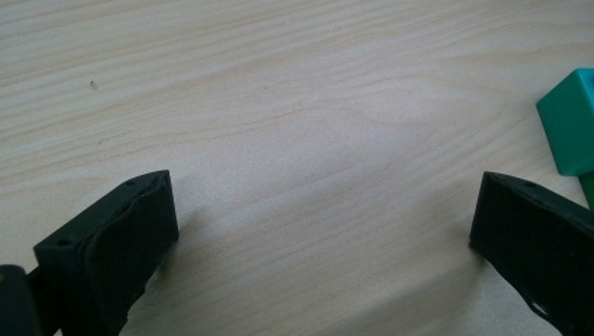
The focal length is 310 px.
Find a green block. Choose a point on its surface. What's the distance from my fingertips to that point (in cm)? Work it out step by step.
Where the fingertips would meet: pixel (322, 188), depth ≈ 11.4 cm
Green block: pixel (566, 107), depth ≈ 10.4 cm
Forward = object depth − fingertip depth = 10.4 − 11.4 = -1.0 cm
Right of the fingertips ≈ 8.4 cm
Down from the fingertips ≈ -2.9 cm
Total distance = √(forward² + right² + down²) = √((-1.0)² + 8.4² + (-2.9)²) = 8.9 cm
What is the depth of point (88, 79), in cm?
12.5
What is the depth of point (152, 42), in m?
0.13
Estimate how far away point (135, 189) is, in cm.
7.2
